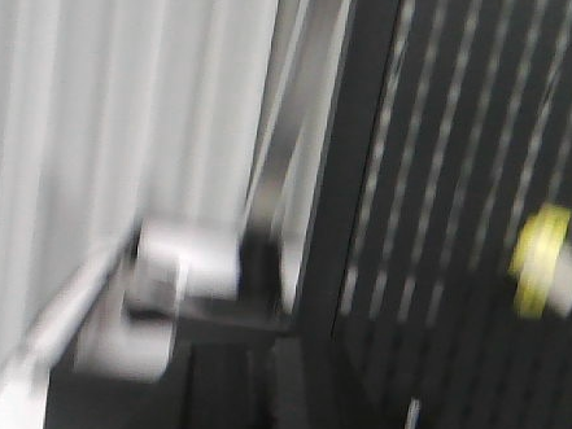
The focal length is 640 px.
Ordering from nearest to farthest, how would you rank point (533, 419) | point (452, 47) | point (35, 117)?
point (452, 47) < point (533, 419) < point (35, 117)

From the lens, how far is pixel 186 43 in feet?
3.354

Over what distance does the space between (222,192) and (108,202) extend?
19.2cm

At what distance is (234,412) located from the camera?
0.092 meters

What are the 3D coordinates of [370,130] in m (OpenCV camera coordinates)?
(0.042, -0.043, 0.324)

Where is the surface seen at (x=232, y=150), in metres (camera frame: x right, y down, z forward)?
(-0.089, -0.106, 1.060)

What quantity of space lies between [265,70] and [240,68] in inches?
1.59

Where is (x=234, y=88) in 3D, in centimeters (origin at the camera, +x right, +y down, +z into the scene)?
(-8.5, -20.6, 104.1)

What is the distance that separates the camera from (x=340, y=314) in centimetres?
34.1

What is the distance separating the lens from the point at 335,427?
0.287ft

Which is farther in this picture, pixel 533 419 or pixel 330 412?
pixel 533 419

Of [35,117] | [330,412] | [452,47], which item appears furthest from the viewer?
[35,117]

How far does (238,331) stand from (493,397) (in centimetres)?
15.1

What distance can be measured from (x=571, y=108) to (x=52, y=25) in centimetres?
87.2

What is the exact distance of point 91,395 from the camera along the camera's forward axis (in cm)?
36.7

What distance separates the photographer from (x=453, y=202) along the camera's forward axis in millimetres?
335

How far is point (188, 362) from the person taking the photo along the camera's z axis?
0.340ft

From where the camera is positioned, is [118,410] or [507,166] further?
[118,410]

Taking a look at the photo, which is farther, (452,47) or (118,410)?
(118,410)

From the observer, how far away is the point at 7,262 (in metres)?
1.049

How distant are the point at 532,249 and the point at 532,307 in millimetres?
37

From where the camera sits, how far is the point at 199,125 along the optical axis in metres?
1.047

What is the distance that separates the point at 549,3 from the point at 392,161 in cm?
10.7
